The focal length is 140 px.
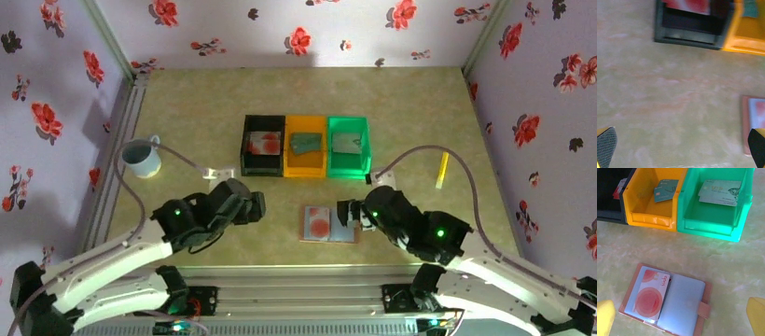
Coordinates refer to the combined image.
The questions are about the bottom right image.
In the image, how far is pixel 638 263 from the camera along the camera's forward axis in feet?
0.98

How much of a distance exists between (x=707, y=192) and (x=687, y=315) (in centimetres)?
26.9

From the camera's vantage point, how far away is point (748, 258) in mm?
262

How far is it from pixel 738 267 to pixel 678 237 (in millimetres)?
138

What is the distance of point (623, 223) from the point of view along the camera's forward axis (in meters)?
0.32

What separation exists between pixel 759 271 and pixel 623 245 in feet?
0.97

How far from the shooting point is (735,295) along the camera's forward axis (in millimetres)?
241

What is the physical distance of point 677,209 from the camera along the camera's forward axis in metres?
0.26

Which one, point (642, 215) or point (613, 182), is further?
point (613, 182)

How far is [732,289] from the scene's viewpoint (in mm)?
245

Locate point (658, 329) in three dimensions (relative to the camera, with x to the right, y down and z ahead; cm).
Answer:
(-4.1, 13.9, 24.1)

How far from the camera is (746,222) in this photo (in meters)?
0.29

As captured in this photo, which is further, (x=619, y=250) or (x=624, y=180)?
(x=624, y=180)

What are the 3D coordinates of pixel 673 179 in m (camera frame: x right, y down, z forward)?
(-0.022, -0.197, 0.368)

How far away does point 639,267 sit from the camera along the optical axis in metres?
0.29

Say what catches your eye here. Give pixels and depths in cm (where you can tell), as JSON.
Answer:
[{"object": "card holder", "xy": [685, 308], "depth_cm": 23.2}, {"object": "red-and-pale card", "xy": [618, 189]}]

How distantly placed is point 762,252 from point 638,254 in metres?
0.26
